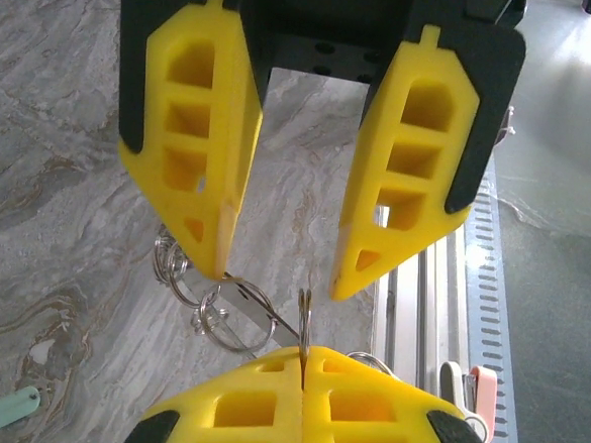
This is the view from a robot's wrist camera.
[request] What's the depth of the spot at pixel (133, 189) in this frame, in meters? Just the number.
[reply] 0.421
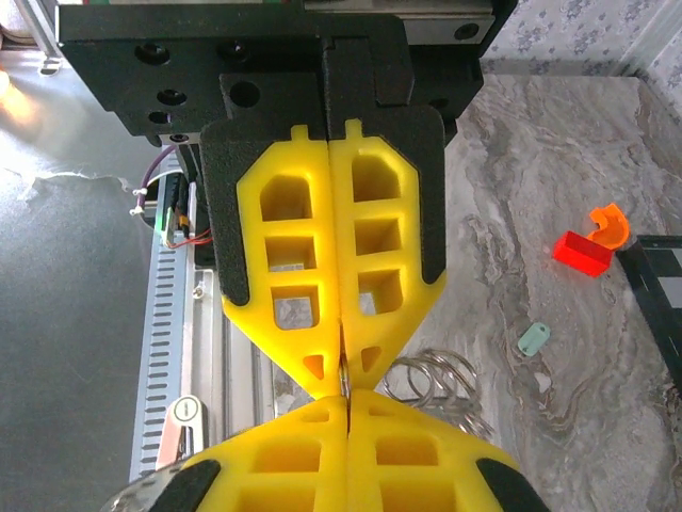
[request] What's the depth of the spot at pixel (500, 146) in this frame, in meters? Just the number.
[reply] 0.635
